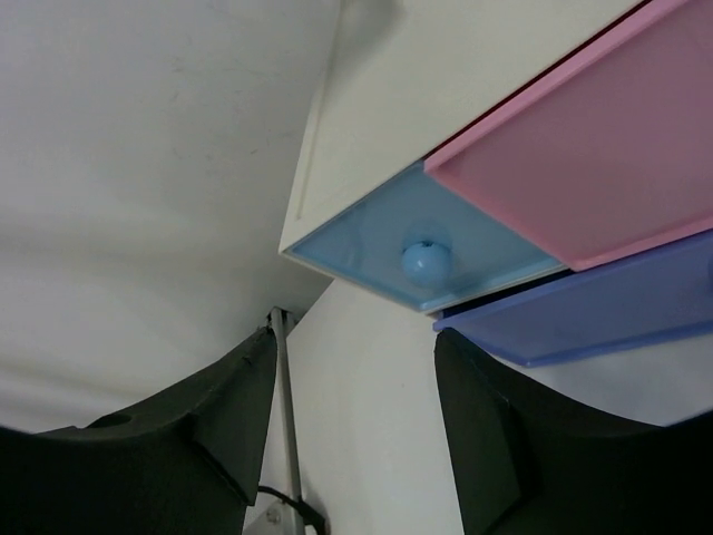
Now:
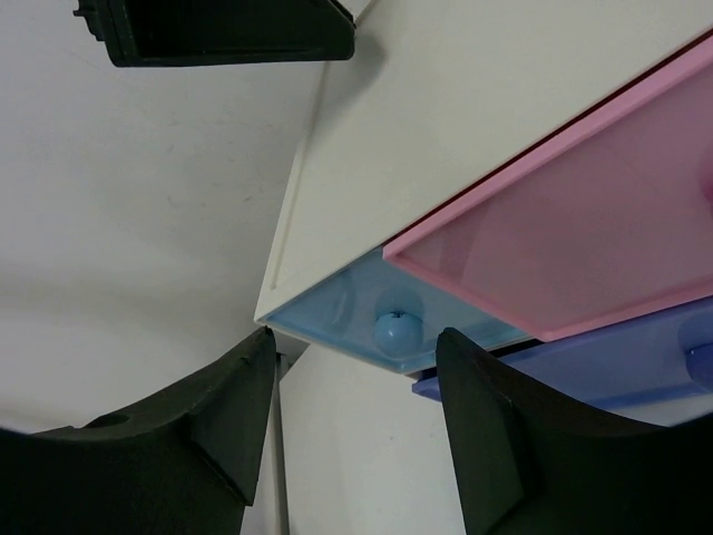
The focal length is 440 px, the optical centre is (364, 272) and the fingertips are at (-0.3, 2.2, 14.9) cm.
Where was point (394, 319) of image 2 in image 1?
[424, 249]
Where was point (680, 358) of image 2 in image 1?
[708, 290]
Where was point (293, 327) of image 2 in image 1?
[317, 260]
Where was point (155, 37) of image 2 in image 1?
out of view
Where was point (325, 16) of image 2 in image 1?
out of view
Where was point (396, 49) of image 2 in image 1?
out of view
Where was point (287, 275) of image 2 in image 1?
[313, 204]
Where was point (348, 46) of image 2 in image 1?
out of view
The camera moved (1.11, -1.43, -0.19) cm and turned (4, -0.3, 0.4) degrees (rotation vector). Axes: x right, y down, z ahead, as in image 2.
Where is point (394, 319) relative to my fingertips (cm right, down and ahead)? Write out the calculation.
Same point in image 1: (424, 249)
Lens distortion: small
Corrected for the turn = (424, 249) rotated by (-4, 0.3, -0.4) degrees = (426, 279)
Disparity in y = 279 − 319 = -40 px
Pixels from centre = 279 − 272 = 7 px
Depth = (focal length × move down − pixels from centre × move ahead) / disparity = (440 × (-1.43) − 7 × (-0.19)) / (-40) = (-629.2 − (-1.33)) / (-40) = -627.87 / (-40) = 15.7 cm
Right of the camera = (x − centre x) × depth / focal length = (394 − 364) × 15.7 / 440 = 1.1 cm
Down from the camera = (y − centre y) × depth / focal length = (319 − 272) × 15.7 / 440 = 1.7 cm
From the fingertips = (right, down, depth) − fingertips = (1.1, 1.7, 15.7) − (-0.3, 2.2, 14.9) = (1.4, -0.5, 0.8) cm
Would the fingertips close on that exact spot? maybe
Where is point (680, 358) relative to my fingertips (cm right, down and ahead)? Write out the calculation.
Same point in image 1: (708, 290)
Lens distortion: small
Corrected for the turn = (708, 290) rotated by (-4, 0.3, -0.4) degrees = (714, 319)
Disparity in y = 319 − 358 = -39 px
Pixels from centre = 319 − 272 = 47 px
Depth = (focal length × move down − pixels from centre × move ahead) / disparity = (440 × (-1.43) − 47 × (-0.19)) / (-39) = (-629.2 − (-8.93)) / (-39) = -620.27 / (-39) = 15.9 cm
Right of the camera ≈ 11.6 cm
Down from the camera ≈ 3.1 cm
From the fingertips = (right, down, depth) − fingertips = (11.6, 3.1, 15.9) − (-0.3, 2.2, 14.9) = (11.9, 0.9, 1.0) cm
Would the fingertips close on that exact spot? no
